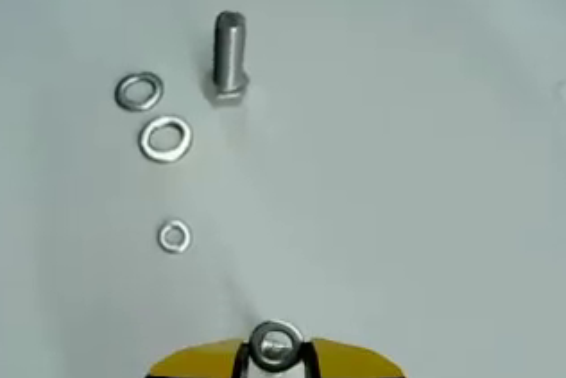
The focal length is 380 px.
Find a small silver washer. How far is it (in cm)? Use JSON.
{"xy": [167, 156], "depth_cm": 23.9}
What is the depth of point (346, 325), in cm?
20.1
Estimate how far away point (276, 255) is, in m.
0.218
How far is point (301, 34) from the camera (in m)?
0.309
